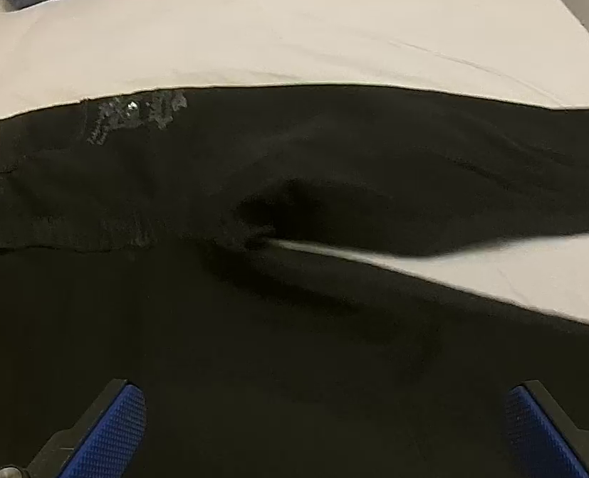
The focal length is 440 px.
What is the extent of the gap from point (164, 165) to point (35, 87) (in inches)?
16.41

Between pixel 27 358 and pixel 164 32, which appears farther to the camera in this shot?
pixel 164 32

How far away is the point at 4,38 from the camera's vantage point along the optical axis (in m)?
0.87

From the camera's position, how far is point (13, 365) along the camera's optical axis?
32.8cm

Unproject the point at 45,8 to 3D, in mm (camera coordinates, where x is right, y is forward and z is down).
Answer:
(-709, 969, -658)

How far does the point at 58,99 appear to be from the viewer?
63.3cm

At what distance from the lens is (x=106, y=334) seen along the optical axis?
0.36m

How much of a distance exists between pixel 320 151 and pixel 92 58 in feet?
1.76

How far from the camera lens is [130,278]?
1.299 feet

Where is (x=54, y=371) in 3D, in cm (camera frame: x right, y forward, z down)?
(-21.1, 32.9, 11.0)

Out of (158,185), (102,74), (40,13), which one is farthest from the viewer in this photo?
(40,13)

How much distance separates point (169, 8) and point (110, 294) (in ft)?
2.53

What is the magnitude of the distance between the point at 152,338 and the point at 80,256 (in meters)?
0.13

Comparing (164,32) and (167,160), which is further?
(164,32)

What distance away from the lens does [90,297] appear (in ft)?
1.25

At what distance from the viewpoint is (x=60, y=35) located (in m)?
0.82

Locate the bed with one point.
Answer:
(337, 13)

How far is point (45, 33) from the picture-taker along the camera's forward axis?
33.07 inches
